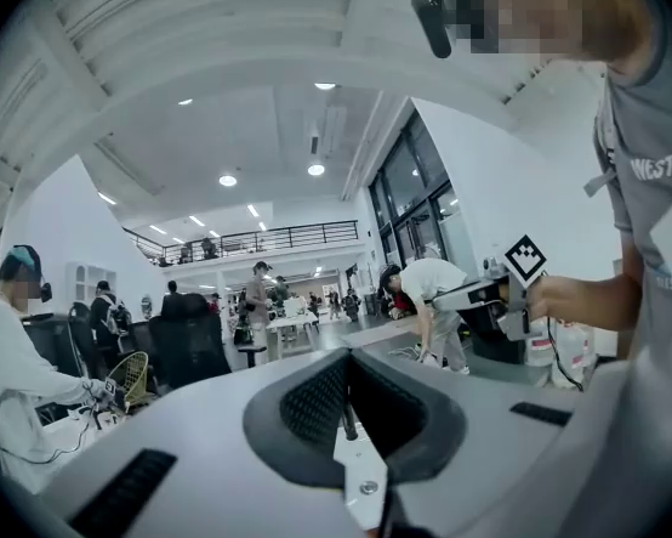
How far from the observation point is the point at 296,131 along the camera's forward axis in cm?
412.9

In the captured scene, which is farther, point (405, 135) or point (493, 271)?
point (405, 135)

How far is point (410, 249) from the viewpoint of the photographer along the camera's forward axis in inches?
170.79

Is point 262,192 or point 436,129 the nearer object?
point 436,129

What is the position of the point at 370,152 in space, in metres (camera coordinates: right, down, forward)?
(0.940, -3.257, 4.507)

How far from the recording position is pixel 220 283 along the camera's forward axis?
17.472 ft

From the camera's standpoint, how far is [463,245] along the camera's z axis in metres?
2.759

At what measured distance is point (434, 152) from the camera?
292.1cm

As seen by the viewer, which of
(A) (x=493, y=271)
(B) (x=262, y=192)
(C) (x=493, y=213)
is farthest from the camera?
(B) (x=262, y=192)

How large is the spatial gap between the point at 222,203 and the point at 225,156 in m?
2.121

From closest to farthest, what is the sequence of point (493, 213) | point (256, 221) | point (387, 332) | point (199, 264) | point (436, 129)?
point (493, 213), point (436, 129), point (387, 332), point (199, 264), point (256, 221)

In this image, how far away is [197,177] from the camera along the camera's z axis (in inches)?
185.91

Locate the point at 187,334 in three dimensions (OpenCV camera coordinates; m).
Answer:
(-0.985, 0.439, 1.005)

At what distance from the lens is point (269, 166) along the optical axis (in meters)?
5.272

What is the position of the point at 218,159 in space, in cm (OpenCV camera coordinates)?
(-348.6, -317.0, 440.6)

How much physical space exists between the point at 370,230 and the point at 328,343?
3.678m

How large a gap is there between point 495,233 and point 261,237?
20.970 ft

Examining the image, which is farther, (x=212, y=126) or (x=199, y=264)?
(x=199, y=264)

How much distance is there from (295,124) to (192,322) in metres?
4.944

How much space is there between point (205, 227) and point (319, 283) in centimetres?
542.6

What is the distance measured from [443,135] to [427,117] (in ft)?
1.871

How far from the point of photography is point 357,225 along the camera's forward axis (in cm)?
643.7

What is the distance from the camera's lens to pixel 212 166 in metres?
4.583
